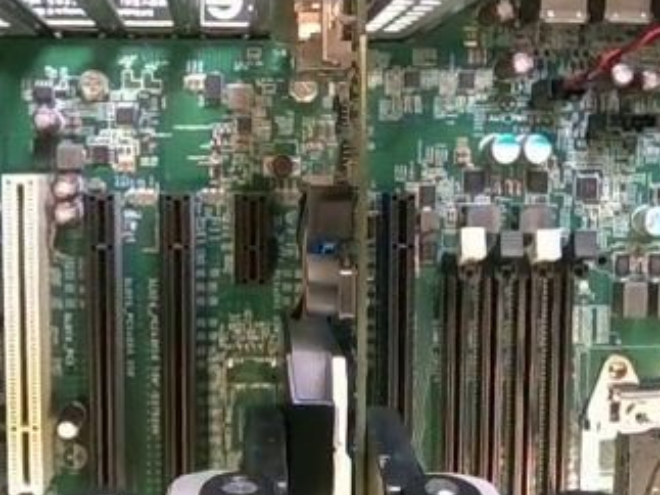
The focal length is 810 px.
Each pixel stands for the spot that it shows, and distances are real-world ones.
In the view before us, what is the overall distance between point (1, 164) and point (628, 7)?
0.580 ft

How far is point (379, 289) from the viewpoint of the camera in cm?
23.3

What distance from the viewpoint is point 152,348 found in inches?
8.90

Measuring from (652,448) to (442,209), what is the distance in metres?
0.096

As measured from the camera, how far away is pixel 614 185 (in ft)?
0.794

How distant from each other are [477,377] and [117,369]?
103 millimetres

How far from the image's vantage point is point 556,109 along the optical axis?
23.7 centimetres

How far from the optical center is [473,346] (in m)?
0.238

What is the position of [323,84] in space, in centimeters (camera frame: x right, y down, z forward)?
(-0.2, -4.6, 22.8)

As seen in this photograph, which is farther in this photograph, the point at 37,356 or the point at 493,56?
the point at 493,56

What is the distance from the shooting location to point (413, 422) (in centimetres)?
23.4

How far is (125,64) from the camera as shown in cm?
22.0

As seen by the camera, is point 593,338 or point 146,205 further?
point 593,338

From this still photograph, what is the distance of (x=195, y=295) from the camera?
0.740 ft

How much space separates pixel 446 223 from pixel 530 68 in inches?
1.93

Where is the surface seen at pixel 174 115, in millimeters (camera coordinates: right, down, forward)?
(-44, -37, 223)

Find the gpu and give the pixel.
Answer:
[317,305]
